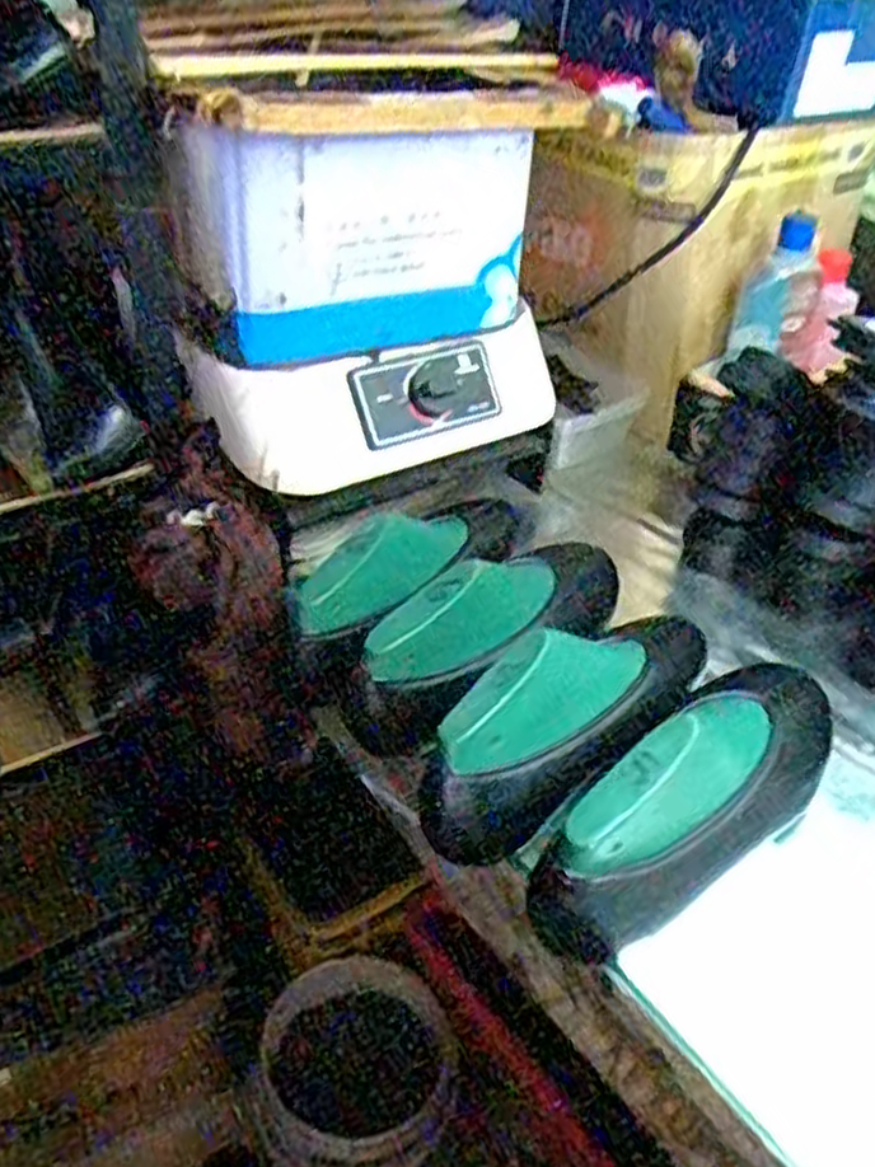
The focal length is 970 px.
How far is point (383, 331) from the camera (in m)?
0.637
